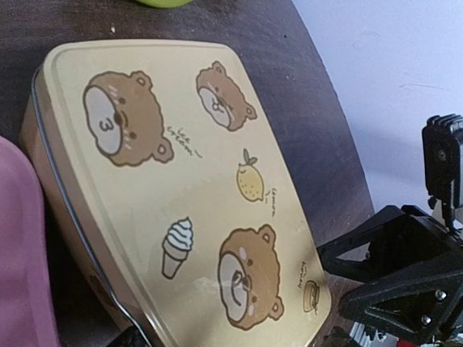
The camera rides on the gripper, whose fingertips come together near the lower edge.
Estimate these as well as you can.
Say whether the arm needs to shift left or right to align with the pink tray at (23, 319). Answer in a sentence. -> Relative to my fingers, the pink tray is on my left.
